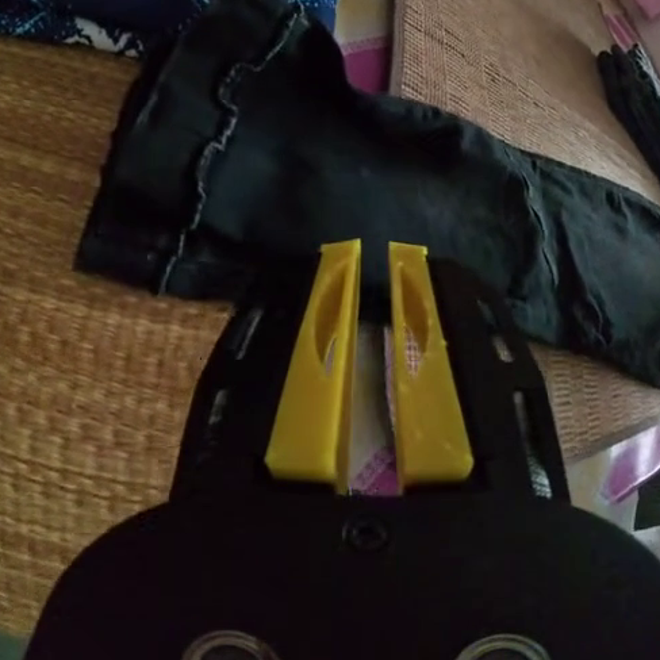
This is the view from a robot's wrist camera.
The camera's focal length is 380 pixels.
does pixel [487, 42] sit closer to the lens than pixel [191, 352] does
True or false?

False.

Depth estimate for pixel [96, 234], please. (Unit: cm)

20.6 cm.

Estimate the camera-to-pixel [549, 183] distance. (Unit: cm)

45.5 cm.

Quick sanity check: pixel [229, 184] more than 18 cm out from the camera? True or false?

True.

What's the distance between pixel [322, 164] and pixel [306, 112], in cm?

4.5 cm.

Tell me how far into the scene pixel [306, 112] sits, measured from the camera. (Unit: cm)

27.1 cm.

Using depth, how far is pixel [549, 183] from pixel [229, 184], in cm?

44.9 cm.

